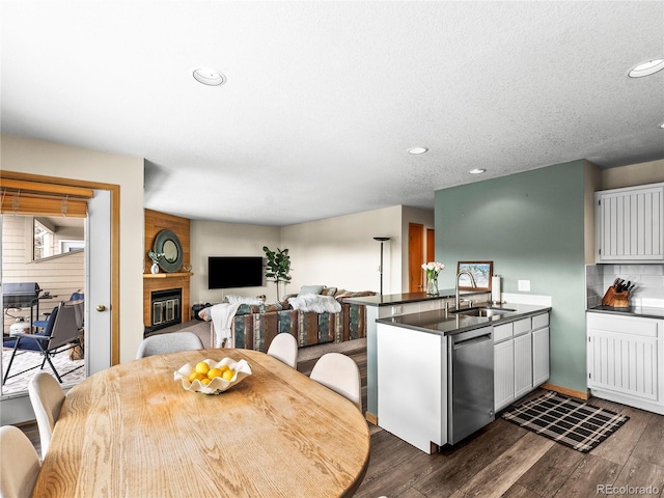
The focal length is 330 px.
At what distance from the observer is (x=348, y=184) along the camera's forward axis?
14.5 ft

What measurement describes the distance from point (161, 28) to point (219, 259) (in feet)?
24.2

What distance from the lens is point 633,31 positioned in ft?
4.82

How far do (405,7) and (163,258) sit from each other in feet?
22.2

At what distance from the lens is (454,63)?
1.70 m

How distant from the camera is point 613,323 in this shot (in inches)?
122

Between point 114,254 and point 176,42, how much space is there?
222 centimetres

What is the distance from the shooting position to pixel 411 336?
8.02 ft

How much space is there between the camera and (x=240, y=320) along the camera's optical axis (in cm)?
446

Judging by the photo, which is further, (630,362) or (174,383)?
(630,362)

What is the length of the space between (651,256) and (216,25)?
13.2 feet

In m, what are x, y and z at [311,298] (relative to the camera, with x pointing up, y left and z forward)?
(-0.78, 0.32, 5.21)

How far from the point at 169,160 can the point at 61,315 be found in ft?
5.54

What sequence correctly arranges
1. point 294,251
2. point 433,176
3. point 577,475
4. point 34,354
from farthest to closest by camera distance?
point 294,251, point 433,176, point 34,354, point 577,475

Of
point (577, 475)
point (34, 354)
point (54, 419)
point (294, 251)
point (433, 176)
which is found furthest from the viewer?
point (294, 251)

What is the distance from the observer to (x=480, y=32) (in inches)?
57.8

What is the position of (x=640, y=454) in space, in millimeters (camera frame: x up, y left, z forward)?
(-1431, -2145, 2277)

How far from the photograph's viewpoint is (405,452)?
2332mm

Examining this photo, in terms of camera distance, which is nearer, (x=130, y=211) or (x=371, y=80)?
(x=371, y=80)

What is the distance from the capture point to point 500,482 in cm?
200

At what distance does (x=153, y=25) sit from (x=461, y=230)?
3.91 metres

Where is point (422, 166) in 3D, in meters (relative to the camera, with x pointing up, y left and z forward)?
(0.90, -0.99, 3.56)

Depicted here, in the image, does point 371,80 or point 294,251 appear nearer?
point 371,80
